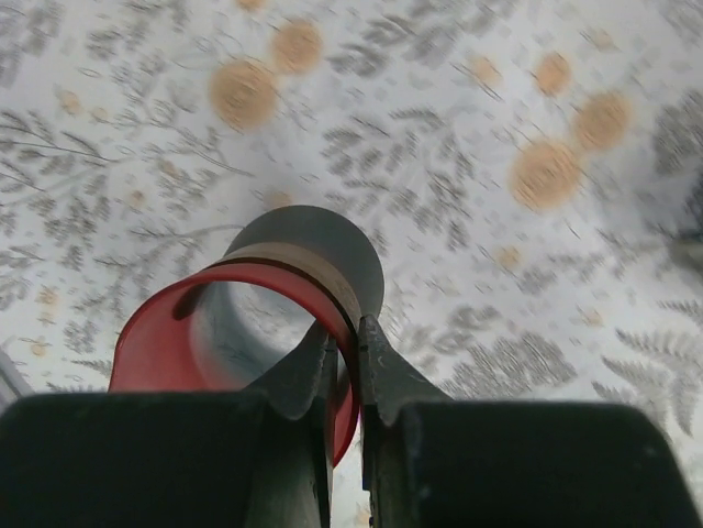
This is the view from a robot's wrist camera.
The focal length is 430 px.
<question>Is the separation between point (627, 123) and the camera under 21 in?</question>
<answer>Yes.</answer>
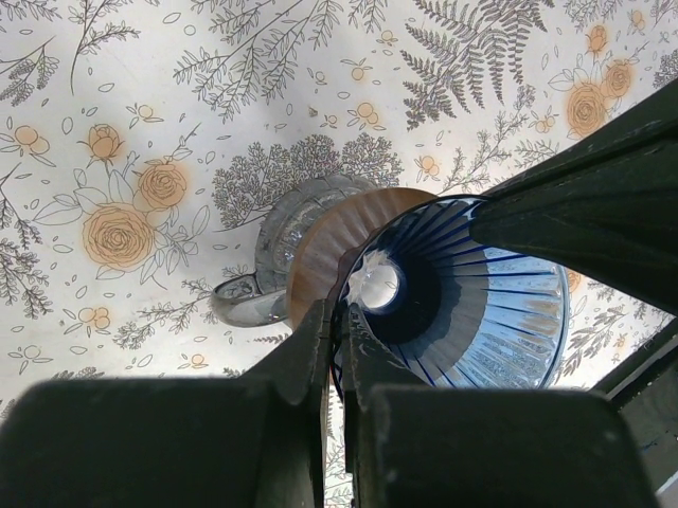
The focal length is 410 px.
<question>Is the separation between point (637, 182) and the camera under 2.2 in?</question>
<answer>No.</answer>
